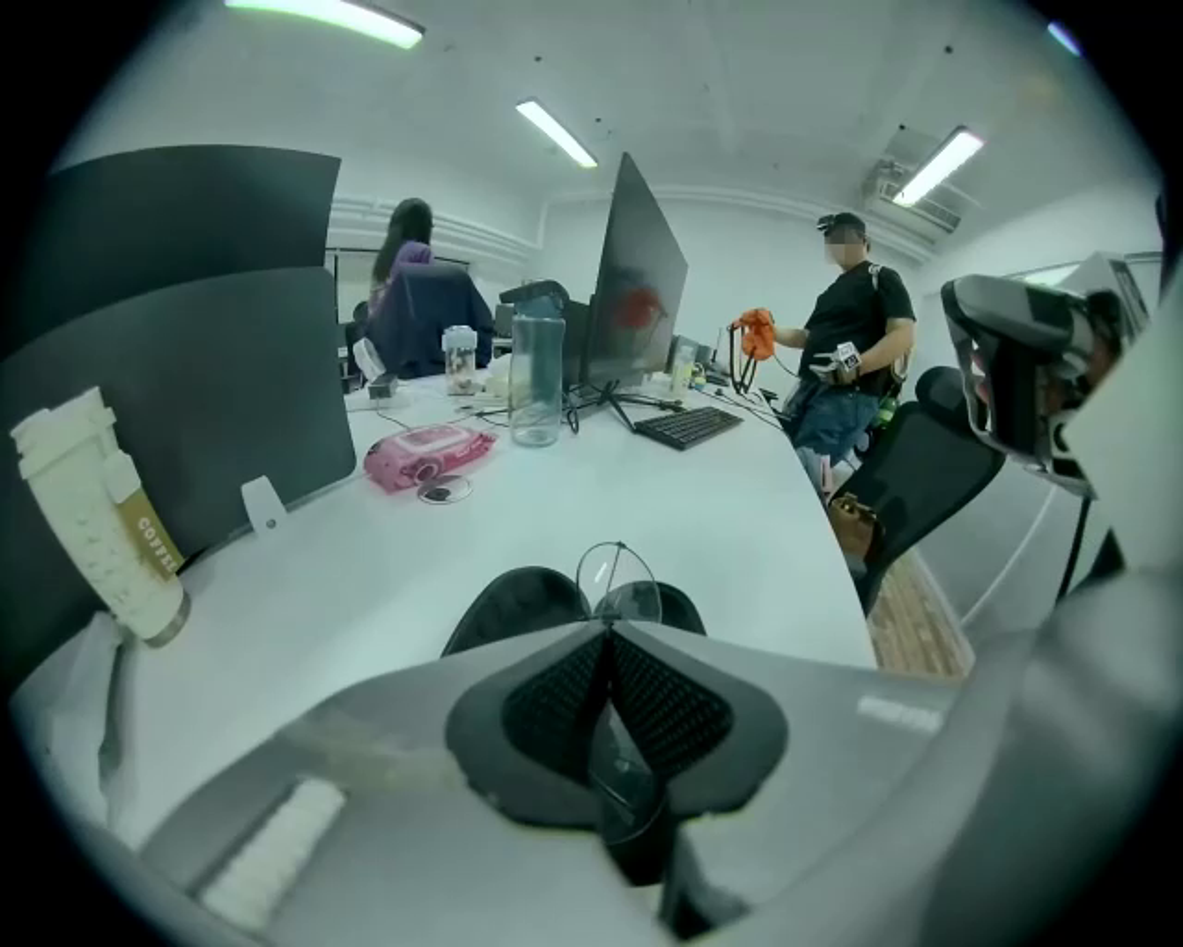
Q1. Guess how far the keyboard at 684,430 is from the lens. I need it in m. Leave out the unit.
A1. 0.589

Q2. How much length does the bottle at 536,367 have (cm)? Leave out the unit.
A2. 19.2

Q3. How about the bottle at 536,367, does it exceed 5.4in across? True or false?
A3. false

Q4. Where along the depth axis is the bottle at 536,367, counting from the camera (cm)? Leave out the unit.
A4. 39.0

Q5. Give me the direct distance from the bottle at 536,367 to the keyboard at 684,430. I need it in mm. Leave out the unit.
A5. 348

